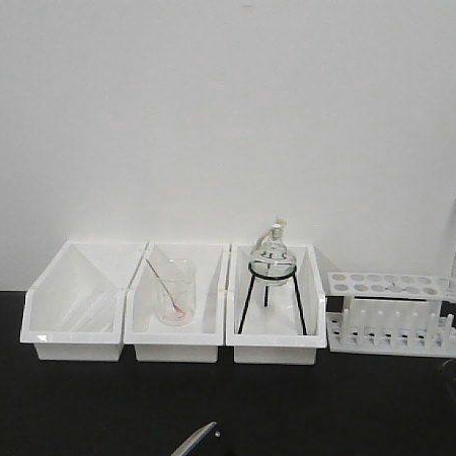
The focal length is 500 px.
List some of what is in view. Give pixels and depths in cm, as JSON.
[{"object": "glass alcohol lamp", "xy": [273, 256], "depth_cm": 86.1}, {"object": "red stirring rod", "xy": [179, 309], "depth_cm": 92.3}, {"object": "white test tube rack", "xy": [388, 313], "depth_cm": 86.1}, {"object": "black wire tripod stand", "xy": [293, 276], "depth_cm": 95.7}, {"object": "small glass beaker in bin", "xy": [177, 279], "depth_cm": 96.3}]
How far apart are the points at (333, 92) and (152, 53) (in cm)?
30.6
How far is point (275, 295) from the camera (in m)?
0.974
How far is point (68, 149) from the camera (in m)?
0.890
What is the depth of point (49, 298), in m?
0.832
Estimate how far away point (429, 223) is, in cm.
92.5
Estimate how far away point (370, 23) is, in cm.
79.0
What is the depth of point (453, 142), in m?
0.865
